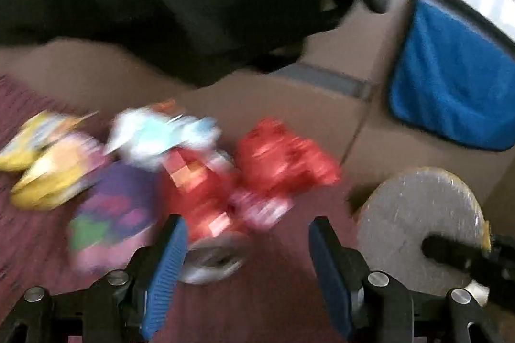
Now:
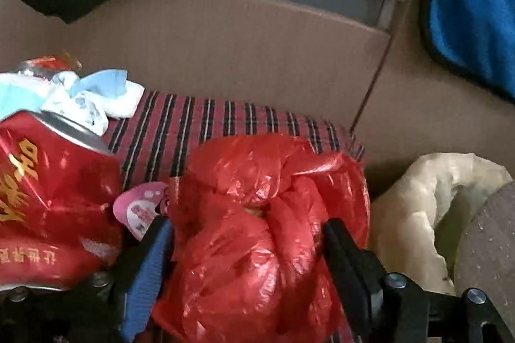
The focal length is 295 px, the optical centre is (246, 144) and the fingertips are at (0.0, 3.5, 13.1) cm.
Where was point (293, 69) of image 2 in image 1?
[308, 124]
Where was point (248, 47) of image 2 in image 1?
[285, 110]
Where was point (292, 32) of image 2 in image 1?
[310, 102]
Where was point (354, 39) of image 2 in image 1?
[346, 106]
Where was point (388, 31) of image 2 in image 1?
[367, 102]
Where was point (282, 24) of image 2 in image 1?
[305, 97]
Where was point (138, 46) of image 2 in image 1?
[220, 104]
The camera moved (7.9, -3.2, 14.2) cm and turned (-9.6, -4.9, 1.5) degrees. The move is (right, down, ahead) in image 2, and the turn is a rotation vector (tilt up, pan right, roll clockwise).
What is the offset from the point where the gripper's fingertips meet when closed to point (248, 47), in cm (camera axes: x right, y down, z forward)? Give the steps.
Same point in image 1: (285, 110)
Lens distortion: small
Without the rotation = (285, 110) rotated by (9.6, 4.9, -1.5) degrees = (311, 56)
Parallax in x = 311 - 248 = 63 px
Pixels from centre = 311 - 246 = 65 px
Depth = (focal length * move right - pixels from centre * move ahead) / parallax = (295 * 7.9 - 65 * 14.2) / 63 = (2330.5 - 923) / 63 = 1407.5 / 63 = 22.3 cm
Right of the camera ~ 0.2 cm
Down from the camera ~ -7.6 cm
Offset = (right, down, depth) - fingertips = (0.2, -7.6, 22.3) - (0.0, 3.5, 13.1) = (0.2, -11.1, 9.2) cm
Between the fingers? no
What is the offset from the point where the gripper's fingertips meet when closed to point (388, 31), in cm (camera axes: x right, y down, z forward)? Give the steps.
Same point in image 1: (367, 102)
Lens distortion: too large to triangulate
Depth by eye ~ 20.1 cm
Right of the camera ~ 11.2 cm
Down from the camera ~ -8.9 cm
Offset = (right, down, depth) - fingertips = (11.2, -8.9, 20.1) - (0.0, 3.5, 13.1) = (11.2, -12.4, 7.0) cm
Between the fingers? no
